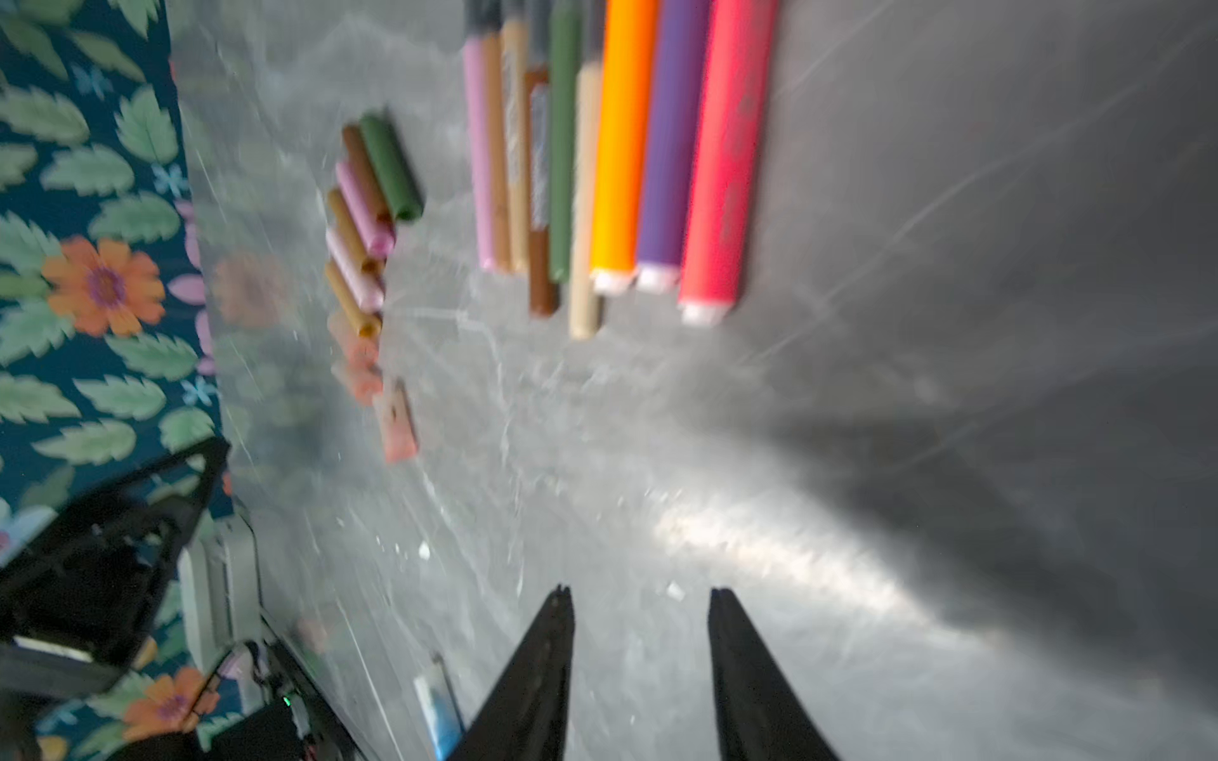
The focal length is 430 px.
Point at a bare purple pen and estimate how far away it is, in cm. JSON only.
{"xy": [679, 99], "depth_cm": 11.4}
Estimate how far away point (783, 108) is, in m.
0.11
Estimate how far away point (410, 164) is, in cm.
21.8
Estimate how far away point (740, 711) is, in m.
0.07
